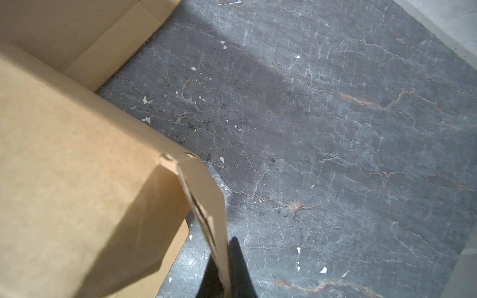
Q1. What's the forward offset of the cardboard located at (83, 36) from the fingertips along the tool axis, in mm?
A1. About 194 millimeters

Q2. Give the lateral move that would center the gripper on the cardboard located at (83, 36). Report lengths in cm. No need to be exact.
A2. 18 centimeters left

